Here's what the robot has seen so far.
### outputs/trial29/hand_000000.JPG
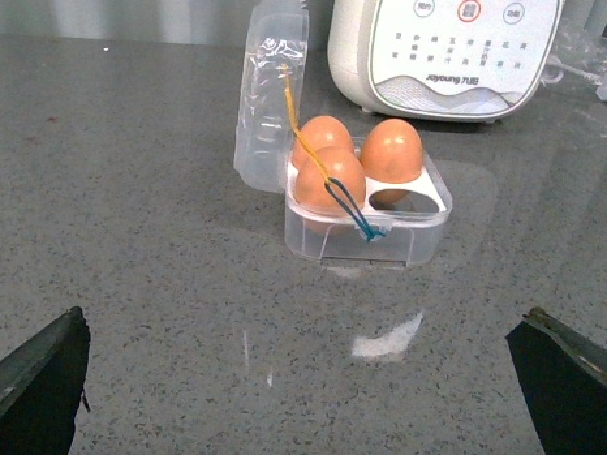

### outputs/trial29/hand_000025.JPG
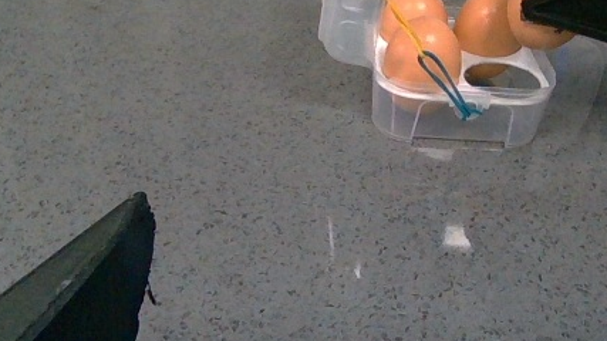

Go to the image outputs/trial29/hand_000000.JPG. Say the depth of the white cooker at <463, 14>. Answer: 430 millimetres
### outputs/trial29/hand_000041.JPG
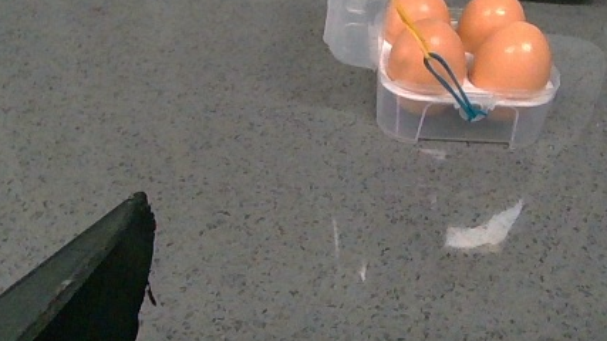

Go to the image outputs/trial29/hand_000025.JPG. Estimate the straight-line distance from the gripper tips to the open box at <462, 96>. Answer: 204 millimetres
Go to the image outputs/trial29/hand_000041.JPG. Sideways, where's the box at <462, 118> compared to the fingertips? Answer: 61 millimetres right
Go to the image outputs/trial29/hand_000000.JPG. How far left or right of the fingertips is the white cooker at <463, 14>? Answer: 166 millimetres right
